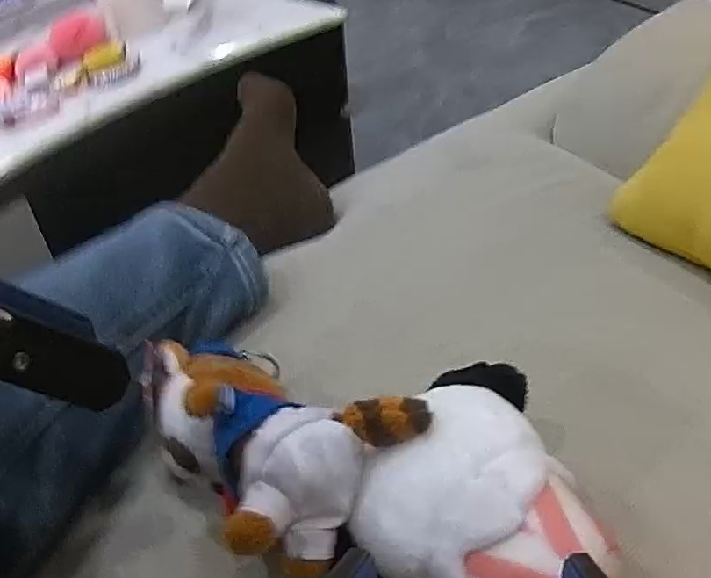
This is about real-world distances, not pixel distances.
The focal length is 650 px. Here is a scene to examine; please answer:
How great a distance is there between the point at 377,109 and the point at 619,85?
970mm

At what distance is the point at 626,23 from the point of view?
1.86m

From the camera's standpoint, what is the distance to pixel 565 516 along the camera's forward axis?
0.659 ft

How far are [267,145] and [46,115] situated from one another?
36.3cm

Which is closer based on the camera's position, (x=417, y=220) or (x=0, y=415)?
(x=0, y=415)

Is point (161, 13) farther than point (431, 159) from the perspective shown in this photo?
Yes

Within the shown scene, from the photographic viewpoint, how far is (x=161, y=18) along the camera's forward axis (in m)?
0.88

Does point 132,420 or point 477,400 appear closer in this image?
point 477,400

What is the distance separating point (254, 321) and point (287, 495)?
0.19 m

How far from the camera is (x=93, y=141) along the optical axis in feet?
2.29

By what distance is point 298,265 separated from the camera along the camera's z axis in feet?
1.45

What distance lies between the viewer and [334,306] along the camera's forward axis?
1.309ft

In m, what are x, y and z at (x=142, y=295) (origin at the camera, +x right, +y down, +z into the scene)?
(-0.120, 0.000, 0.357)

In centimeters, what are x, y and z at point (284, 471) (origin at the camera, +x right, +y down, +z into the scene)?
(-2.5, 6.0, 21.5)

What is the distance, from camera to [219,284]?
15.22 inches

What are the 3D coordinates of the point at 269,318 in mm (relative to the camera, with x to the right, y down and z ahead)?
(-52, 17, 398)

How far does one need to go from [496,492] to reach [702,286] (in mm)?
245

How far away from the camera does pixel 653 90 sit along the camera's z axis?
0.51m

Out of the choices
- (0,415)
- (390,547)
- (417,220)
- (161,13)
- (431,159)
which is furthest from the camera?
(161,13)

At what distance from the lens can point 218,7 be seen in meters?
0.92

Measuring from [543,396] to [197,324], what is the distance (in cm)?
19.8

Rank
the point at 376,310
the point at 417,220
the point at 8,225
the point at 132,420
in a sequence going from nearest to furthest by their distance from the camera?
the point at 132,420 → the point at 376,310 → the point at 417,220 → the point at 8,225

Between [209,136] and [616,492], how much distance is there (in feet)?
2.21
